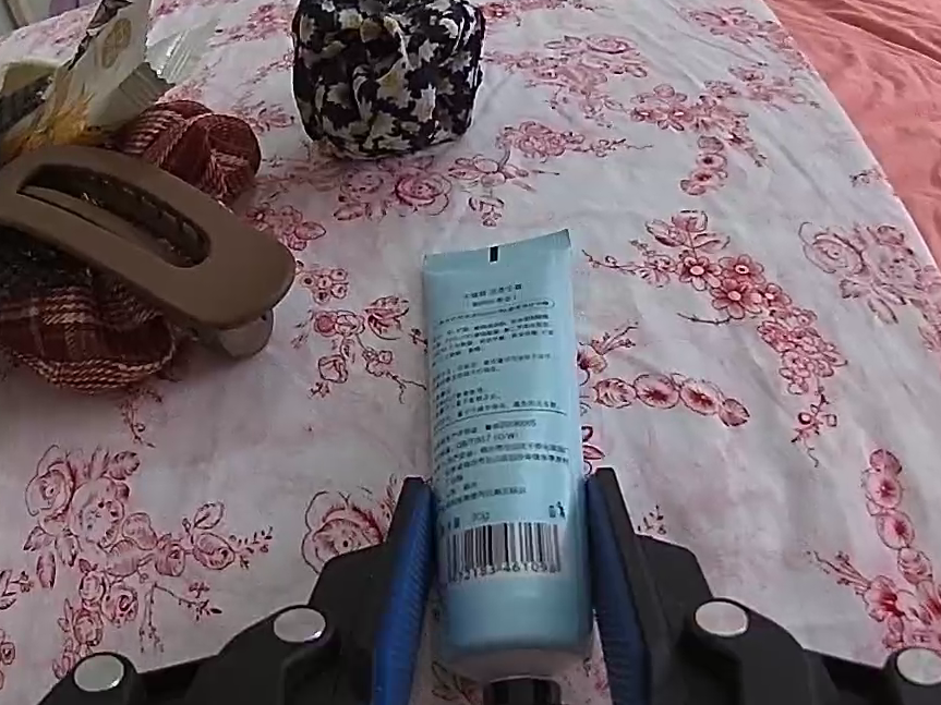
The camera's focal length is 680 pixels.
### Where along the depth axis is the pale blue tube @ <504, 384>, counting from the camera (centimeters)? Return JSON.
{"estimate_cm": 12.5}

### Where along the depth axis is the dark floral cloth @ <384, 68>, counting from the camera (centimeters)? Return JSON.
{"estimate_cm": 17.1}

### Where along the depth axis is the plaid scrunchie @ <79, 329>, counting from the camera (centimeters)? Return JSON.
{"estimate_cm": 13.6}

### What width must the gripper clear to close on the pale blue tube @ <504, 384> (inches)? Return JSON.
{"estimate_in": 1.1}

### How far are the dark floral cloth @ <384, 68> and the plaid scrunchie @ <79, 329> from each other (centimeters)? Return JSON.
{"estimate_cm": 10.5}

